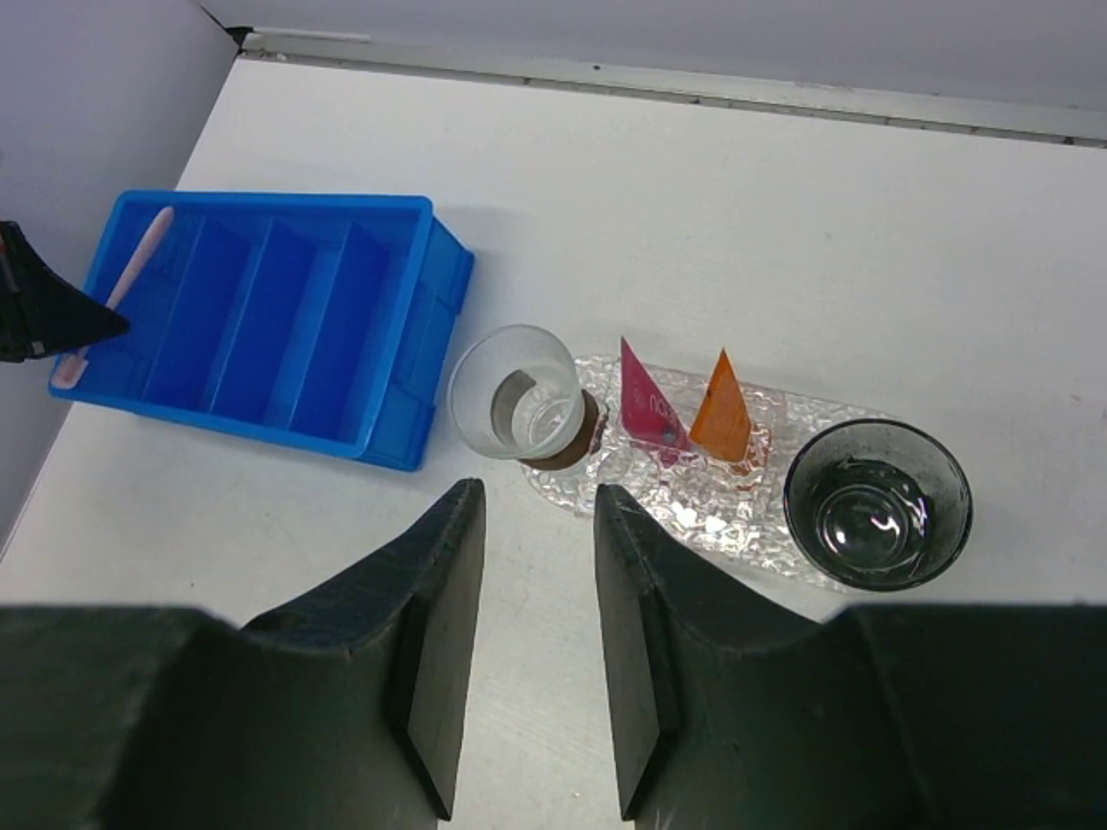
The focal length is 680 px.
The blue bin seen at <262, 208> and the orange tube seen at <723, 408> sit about 43 centimeters from each other.
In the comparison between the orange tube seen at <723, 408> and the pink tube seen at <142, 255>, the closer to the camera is the orange tube.
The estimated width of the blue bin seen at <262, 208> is 19 centimeters.
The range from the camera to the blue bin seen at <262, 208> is 56 centimeters.
